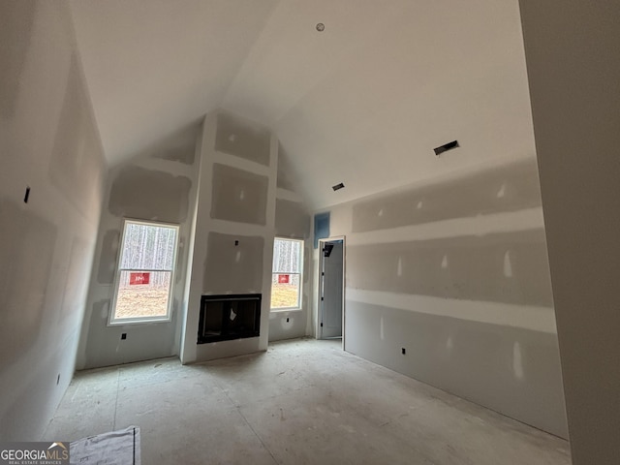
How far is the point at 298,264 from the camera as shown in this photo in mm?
6109

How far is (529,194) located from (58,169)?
4546 mm

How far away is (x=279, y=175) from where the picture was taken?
6004mm

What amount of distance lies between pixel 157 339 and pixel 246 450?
2.91 meters

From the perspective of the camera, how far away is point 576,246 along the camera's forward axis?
0.73m

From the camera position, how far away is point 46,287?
208 cm

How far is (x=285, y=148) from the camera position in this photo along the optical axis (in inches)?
220

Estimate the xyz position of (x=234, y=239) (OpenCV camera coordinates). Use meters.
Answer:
(-1.38, 0.13, 4.71)

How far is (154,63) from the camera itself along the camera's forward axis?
2439 millimetres

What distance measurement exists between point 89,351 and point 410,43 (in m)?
5.89

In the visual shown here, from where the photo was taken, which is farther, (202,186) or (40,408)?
(202,186)

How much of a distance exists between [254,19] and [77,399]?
15.2 feet

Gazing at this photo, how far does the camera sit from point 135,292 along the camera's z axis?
427 cm

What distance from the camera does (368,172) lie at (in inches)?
180

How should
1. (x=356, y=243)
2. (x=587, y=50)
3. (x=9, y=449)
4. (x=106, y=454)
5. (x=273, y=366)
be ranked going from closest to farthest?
1. (x=587, y=50)
2. (x=9, y=449)
3. (x=106, y=454)
4. (x=273, y=366)
5. (x=356, y=243)

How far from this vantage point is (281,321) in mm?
5617

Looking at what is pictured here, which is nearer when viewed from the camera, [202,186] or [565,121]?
[565,121]

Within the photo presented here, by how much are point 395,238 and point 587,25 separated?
12.1 ft

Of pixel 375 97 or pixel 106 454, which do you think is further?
pixel 375 97

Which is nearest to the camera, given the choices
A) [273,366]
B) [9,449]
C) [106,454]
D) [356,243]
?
[9,449]

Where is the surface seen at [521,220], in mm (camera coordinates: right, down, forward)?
(2435, -139, 2957)

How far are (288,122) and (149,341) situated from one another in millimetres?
4549

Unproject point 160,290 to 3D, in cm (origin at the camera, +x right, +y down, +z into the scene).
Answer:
(-261, 100, 448)
